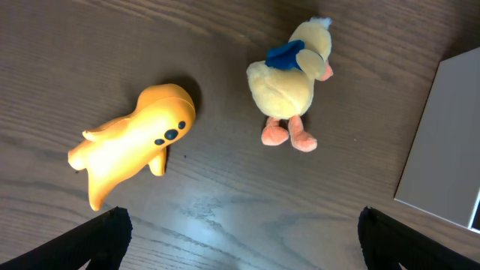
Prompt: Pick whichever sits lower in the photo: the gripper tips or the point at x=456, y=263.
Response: the point at x=456, y=263

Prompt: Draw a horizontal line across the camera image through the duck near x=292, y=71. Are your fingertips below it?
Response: yes

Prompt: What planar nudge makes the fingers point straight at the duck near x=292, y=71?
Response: right: 5.2cm; up: 2.1cm

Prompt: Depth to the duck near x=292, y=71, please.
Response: 24.7cm

